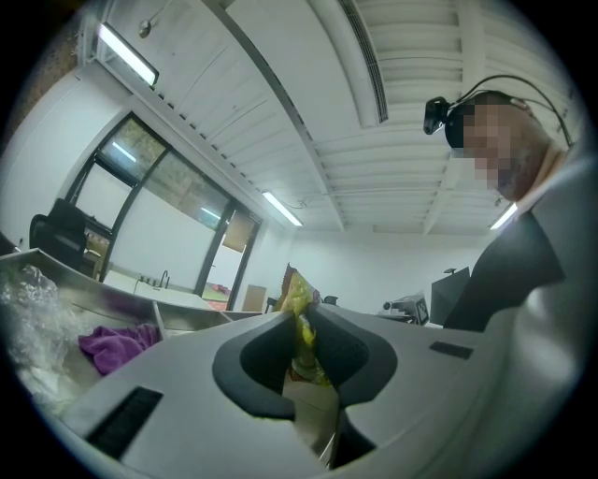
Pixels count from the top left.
| camera depth of the spot at (395, 144) | 1.26 m |
| estimated depth of the spot at (253, 182) | 2.58 m |
| the spot at (253, 182) / the spot at (395, 144) distance | 2.40 m |
| nearer of the spot at (342, 157) and the spot at (230, 175) | The spot at (342, 157) |
| the spot at (298, 213) → the spot at (230, 175) length | 1.67 m |
| estimated depth of the spot at (347, 214) | 2.97 m |
| measured depth of the spot at (233, 154) | 1.96 m |
| camera range to the spot at (298, 213) | 3.26 m |
